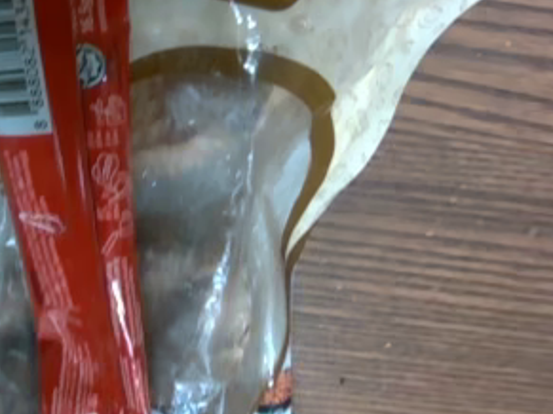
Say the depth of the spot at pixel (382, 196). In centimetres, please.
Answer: 17.4 cm.
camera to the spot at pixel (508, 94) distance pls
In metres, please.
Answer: 0.169 m.
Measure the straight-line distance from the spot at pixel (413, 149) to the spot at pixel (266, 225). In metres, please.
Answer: 0.046 m.
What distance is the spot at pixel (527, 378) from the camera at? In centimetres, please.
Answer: 20.9 cm.
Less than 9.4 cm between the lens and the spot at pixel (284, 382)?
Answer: No.
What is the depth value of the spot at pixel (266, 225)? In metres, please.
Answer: 0.151 m.
